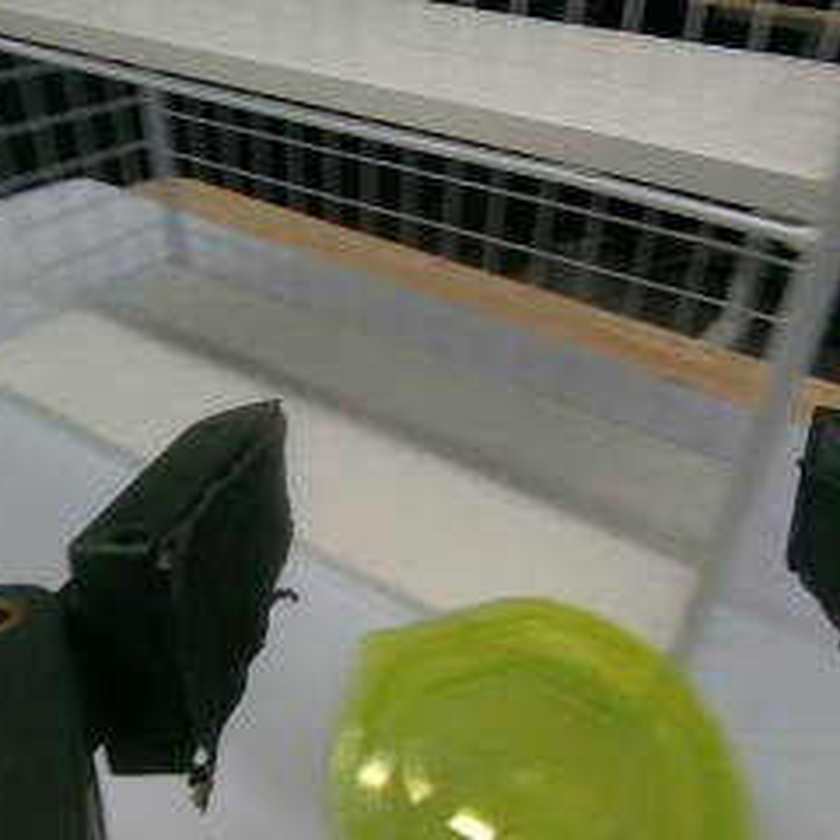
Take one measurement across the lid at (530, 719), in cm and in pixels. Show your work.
Real span ≈ 10.3 cm
Endpoints: (337, 719), (712, 719)
Span in the image = 712 − 337 = 375 px
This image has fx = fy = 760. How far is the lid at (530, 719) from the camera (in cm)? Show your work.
Depth = focal length × real span / span in the image = 760 × 10.3 / 375 = 20.9 cm
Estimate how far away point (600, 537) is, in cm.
33.1
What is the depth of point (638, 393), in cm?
45.0
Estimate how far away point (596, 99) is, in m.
0.207
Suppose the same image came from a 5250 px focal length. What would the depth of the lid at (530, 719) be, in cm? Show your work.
Depth = focal length × real span / span in the image = 5250 × 10.3 / 375 = 144.2 cm
